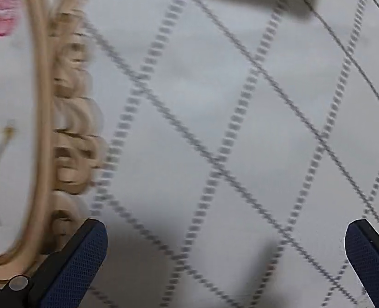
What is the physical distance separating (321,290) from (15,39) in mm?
266

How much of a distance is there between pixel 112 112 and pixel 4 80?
7.7 cm

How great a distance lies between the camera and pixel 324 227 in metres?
0.168

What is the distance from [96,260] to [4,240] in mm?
103

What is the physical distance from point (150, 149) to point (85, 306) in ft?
0.377

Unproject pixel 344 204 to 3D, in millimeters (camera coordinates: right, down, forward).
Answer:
(102, 35, 168)

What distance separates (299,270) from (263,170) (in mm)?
76

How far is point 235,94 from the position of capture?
0.156 metres

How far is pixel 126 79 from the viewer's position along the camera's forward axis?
151mm

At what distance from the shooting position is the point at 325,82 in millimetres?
159

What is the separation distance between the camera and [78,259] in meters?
0.089

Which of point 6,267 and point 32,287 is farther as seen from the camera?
point 6,267

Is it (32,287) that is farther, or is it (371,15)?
(371,15)

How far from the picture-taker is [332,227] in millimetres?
169

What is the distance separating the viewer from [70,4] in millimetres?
144

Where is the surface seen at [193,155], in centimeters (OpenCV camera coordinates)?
(0.2, 0.1, 15.8)

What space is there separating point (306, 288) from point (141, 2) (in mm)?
215

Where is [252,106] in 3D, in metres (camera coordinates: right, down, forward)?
(0.035, -0.027, 0.157)

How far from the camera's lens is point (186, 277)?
16.4 centimetres

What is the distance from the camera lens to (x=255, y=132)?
15.9 cm
